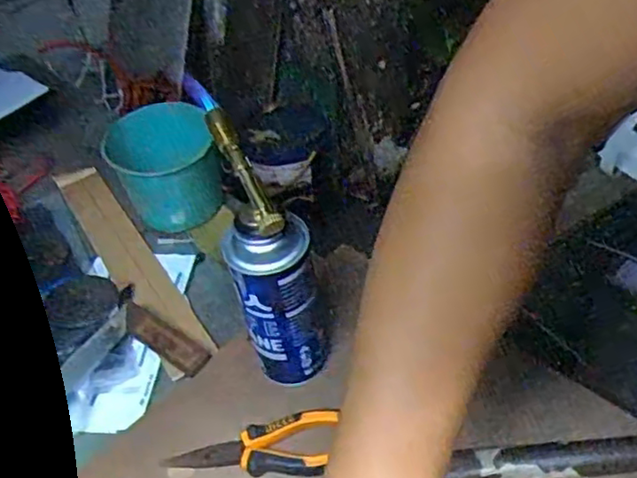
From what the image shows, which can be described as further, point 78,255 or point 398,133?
point 398,133

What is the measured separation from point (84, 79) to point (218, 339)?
830mm

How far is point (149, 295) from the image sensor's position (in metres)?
0.676

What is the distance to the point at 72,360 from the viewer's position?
0.619m

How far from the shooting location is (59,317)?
26.41 inches

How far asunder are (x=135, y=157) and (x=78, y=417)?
268 mm

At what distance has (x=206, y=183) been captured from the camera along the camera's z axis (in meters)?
0.708

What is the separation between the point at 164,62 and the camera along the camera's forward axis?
1.200 metres

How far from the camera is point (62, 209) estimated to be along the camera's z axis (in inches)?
30.44

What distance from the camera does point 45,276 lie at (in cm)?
71.7

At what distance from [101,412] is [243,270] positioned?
239 mm

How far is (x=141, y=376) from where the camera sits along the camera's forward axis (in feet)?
2.014

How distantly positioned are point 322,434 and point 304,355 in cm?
6.8

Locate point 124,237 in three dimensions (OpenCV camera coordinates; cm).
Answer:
(-23.1, -0.2, 76.0)

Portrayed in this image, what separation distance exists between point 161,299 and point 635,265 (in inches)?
18.36

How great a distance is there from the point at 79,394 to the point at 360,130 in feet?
3.540

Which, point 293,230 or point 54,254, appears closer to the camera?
point 293,230

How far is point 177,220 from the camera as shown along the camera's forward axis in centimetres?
73.6

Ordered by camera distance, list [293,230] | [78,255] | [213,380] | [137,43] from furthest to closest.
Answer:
[137,43] > [78,255] > [213,380] > [293,230]

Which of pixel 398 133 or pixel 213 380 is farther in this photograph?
pixel 398 133

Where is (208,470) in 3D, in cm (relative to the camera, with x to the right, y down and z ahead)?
(-9.0, 18.9, 52.3)

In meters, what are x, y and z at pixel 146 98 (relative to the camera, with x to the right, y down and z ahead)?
(-0.361, -0.294, 1.337)

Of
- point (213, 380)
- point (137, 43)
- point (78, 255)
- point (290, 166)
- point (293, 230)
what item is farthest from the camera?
point (290, 166)
